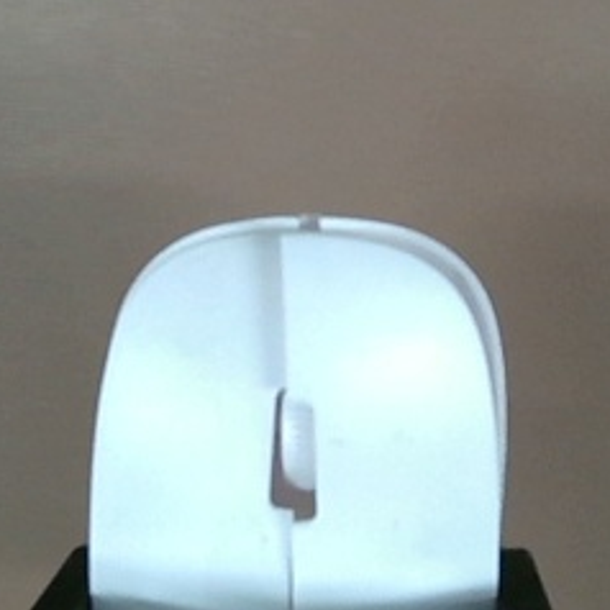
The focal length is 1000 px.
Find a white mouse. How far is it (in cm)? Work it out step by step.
Position in the image: (298, 454)
Edge pixels: (90, 538), (498, 538)
Apparent size = 498 - 90 = 408 px
Actual size ≈ 5.4 cm
Depth = focal length * actual size / apparent size = 1000 * 5.4 / 408 = 13.2 cm
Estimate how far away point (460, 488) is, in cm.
13.0
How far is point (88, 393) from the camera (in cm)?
27.6
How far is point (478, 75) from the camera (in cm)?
25.1
